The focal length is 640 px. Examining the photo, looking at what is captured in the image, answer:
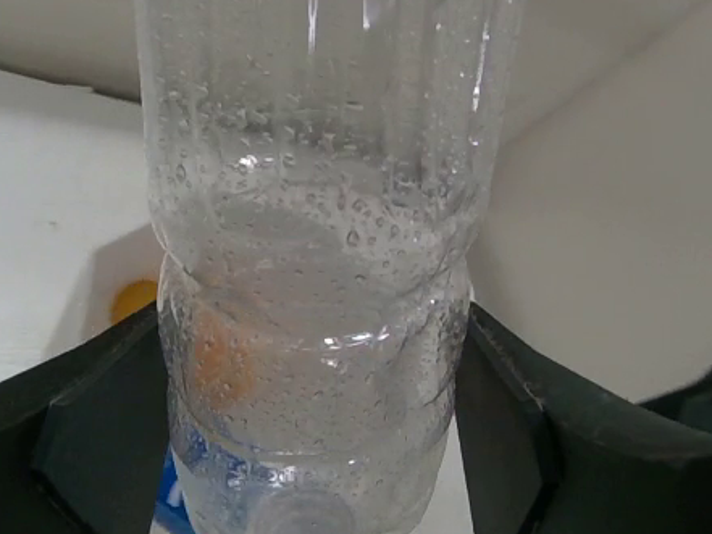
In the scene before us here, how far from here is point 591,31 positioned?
2.514 ft

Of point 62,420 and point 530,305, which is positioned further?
point 530,305

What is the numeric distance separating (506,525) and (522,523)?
0.01m

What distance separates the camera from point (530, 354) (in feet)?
0.35

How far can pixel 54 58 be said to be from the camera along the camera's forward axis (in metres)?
0.63

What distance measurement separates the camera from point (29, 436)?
7.7 cm

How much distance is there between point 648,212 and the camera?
0.80m

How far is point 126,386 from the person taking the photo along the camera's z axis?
0.358 ft

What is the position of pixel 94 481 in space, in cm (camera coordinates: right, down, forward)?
(-4.0, 3.3, 9.6)

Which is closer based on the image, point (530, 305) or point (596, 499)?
point (596, 499)

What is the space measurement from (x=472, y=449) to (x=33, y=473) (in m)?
0.08

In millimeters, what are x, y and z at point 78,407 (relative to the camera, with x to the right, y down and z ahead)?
(-40, 20, 90)

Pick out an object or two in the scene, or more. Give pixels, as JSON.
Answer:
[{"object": "clear plastic bottle", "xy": [318, 171]}]

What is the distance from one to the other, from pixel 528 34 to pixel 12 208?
59.4cm

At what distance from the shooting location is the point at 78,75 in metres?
0.66

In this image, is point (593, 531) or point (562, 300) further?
point (562, 300)

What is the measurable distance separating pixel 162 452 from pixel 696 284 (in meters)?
0.77

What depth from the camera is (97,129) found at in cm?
65.5
